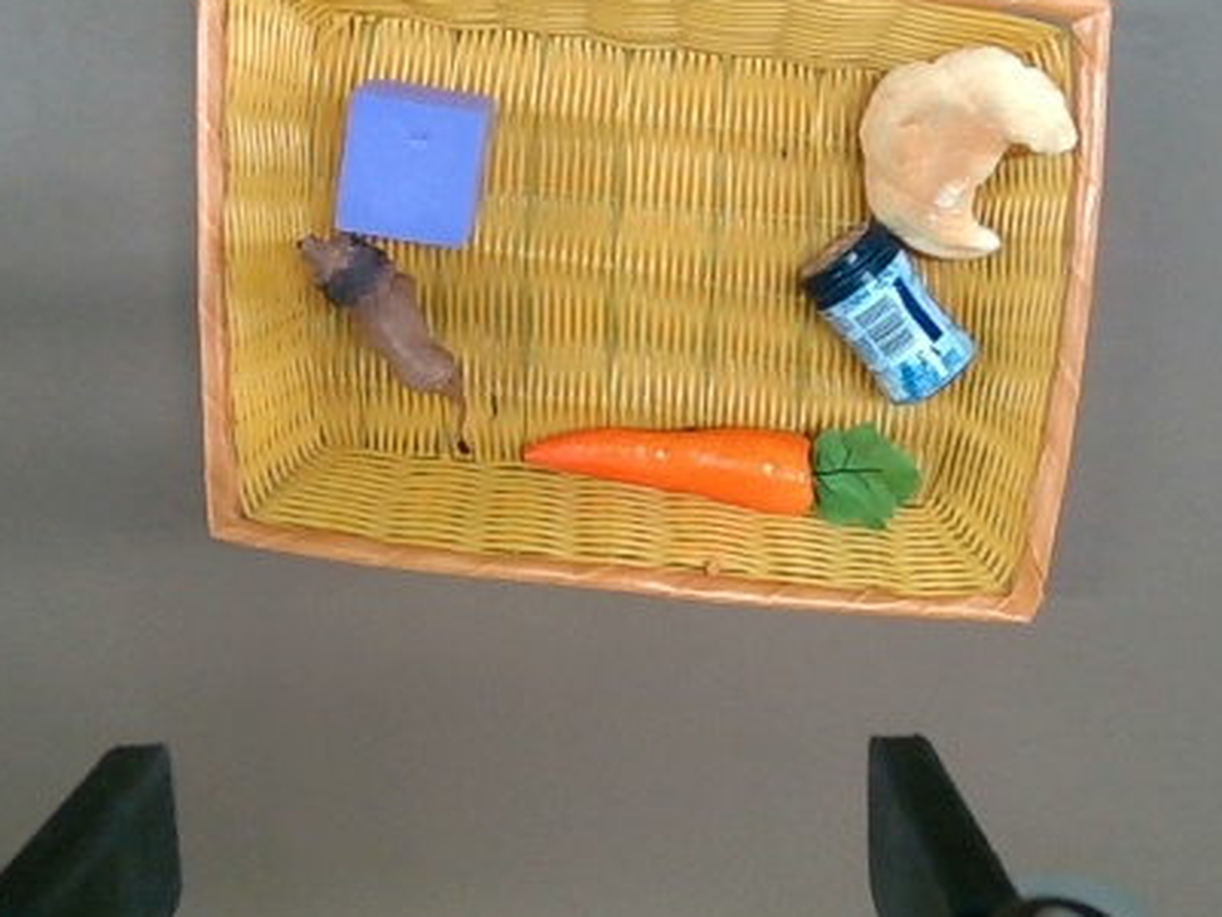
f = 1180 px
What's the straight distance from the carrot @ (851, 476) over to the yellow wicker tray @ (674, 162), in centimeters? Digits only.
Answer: 17.3
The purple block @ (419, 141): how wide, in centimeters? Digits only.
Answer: 6.1
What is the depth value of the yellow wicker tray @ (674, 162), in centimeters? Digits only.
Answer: 56.9
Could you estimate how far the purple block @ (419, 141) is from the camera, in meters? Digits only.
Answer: 0.514
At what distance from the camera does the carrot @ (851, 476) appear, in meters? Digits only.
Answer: 0.565
